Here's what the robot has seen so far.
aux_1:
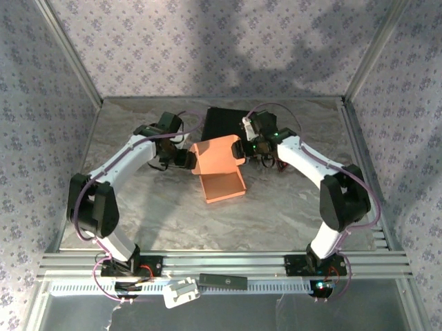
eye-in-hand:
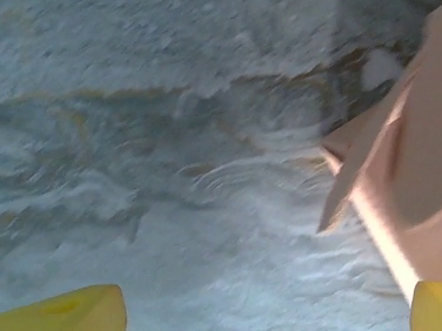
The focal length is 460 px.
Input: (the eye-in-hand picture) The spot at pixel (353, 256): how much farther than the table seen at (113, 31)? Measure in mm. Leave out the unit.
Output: 38
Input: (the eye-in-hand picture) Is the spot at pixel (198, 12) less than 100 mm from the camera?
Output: Nope.
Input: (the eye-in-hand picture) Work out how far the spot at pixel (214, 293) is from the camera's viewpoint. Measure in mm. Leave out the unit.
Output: 219
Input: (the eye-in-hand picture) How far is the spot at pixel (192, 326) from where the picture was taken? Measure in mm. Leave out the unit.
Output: 221
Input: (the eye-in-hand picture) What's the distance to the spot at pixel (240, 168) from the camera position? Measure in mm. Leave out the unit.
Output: 205
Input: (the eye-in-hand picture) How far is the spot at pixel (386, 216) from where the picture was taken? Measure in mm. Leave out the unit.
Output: 177
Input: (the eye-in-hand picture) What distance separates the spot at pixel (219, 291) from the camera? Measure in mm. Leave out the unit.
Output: 219
